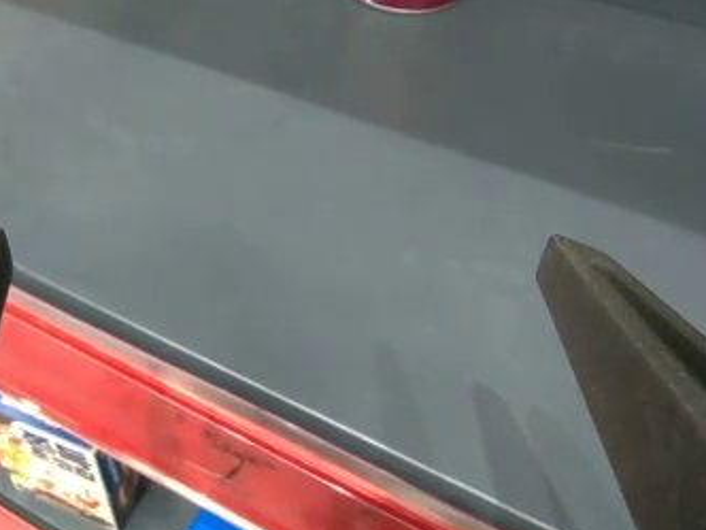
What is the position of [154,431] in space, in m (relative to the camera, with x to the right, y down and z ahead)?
(-0.066, 0.056, 0.227)

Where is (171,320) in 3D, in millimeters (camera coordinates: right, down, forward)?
(-61, 19, 232)

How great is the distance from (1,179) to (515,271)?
201 millimetres

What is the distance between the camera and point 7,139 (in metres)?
0.277

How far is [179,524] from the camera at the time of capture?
569mm

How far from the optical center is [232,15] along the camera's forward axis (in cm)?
35.2

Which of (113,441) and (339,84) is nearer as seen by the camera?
(113,441)

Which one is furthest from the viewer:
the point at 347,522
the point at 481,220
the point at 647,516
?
the point at 481,220

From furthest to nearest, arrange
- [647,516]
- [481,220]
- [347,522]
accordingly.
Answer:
[481,220]
[347,522]
[647,516]

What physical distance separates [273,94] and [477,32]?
0.372ft

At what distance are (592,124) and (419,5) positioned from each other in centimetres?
10.6

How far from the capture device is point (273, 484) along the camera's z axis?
0.718 feet

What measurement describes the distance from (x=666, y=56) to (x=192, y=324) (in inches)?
10.55

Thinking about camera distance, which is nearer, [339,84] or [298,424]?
[298,424]

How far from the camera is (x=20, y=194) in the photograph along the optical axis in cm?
25.9

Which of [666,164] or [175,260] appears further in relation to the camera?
[666,164]

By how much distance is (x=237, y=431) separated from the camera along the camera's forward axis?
21.5cm

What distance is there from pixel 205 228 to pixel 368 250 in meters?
0.061

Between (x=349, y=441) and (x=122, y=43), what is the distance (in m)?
0.225

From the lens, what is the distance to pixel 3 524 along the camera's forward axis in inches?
22.47

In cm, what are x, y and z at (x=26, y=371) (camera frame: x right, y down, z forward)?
(-11.6, 3.8, 23.6)

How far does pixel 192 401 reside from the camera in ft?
0.711

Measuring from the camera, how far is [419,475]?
212 mm
